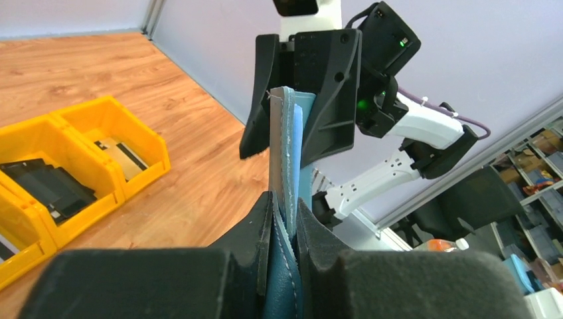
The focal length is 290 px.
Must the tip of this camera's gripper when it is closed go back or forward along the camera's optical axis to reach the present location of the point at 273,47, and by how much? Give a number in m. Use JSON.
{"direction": "forward", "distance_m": 0.105}

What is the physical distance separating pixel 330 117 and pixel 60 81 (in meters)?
0.65

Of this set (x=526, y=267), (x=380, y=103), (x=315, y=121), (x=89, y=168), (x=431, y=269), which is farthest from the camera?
(x=526, y=267)

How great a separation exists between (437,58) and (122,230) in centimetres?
79.7

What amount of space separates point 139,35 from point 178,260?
1024 mm

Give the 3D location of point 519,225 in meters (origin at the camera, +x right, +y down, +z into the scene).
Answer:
(3.607, 0.977, 4.384)

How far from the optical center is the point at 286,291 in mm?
90

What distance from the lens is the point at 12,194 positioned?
361 mm

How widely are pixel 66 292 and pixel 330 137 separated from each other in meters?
0.22

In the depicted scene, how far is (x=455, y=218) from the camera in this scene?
2256 mm

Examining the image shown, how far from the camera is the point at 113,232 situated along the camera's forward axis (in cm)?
47.8

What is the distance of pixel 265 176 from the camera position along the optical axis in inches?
31.78

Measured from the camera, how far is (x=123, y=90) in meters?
0.69

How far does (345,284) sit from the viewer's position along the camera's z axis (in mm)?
32

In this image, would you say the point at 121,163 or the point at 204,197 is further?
the point at 204,197

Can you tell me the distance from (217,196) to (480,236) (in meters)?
4.67

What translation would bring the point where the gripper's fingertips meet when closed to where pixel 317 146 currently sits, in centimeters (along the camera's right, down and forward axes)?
(2.4, -3.1, 6.8)

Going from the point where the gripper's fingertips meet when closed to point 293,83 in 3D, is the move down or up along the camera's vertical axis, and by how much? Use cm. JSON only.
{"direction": "up", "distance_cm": 9.4}

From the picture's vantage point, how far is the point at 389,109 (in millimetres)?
364

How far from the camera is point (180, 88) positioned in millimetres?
831

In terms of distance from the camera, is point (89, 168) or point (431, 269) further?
point (89, 168)

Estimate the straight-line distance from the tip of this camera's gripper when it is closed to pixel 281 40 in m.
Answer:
0.18

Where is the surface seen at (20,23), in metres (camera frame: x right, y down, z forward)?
(-0.569, -0.296, 0.608)

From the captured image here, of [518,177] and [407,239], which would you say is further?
[518,177]

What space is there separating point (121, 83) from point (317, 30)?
0.63 metres

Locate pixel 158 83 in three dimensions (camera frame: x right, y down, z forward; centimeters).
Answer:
(-35.4, -21.8, 78.6)

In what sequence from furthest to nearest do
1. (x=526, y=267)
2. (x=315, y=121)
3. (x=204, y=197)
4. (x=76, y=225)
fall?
(x=526, y=267) > (x=204, y=197) > (x=76, y=225) > (x=315, y=121)
